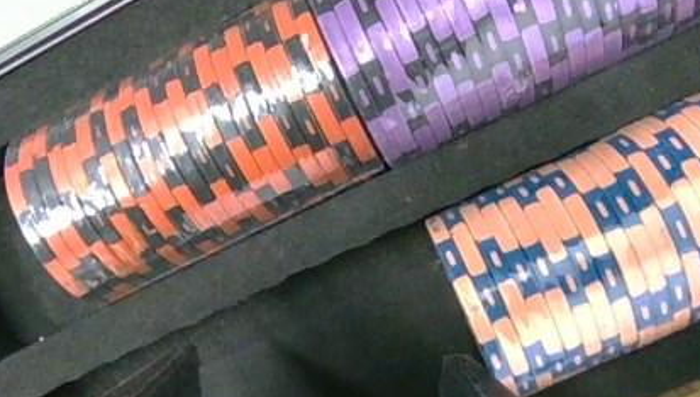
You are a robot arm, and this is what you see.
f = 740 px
How far back from the lens is the point at (522, 204)?
a) 5 inches b) 3 inches
Answer: a)
Is the point at (119, 123) nearer than 4.2 inches to the camera or not?
a) Yes b) No
Answer: b)
Camera distance of the point at (558, 385)?
a) 3 inches b) 6 inches
Answer: b)
